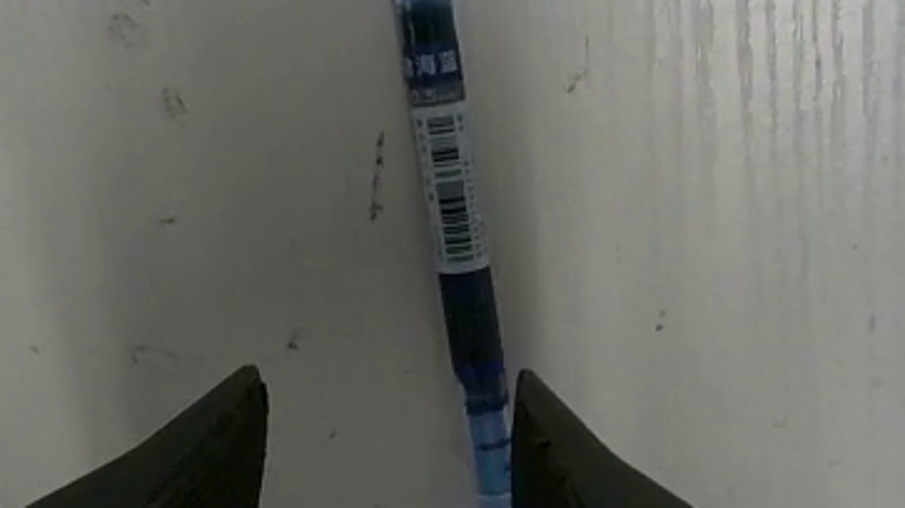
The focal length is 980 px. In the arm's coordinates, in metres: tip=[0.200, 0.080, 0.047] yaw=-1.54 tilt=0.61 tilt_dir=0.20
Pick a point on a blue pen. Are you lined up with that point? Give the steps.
Blue pen: at (447, 205)
Going straight down, the gripper lands at: (415, 311)
Gap right in the image ≈ 0.007 m
Gap up in the image ≈ 0.022 m
Image right, in the arm's axes = (cos(yaw), sin(yaw)) = (cos(-1.54), sin(-1.54)) = (0.031, -1.000)
Image up, in the arm's axes = (-sin(yaw), cos(yaw)) = (1.000, 0.031)
Move = gap right × image right + gap up × image up = 0.007 × (0.031, -1.000) + 0.022 × (1.000, 0.031) = (0.022, -0.006) m
Target = tip + move = (0.200, 0.080) + (0.022, -0.006) = (0.222, 0.074) m
Distance to move = √(0.022² + (-0.006)²) = 0.023 m
Lined up (within 0.02 m)? 0.023 ≥ 0.02, so no
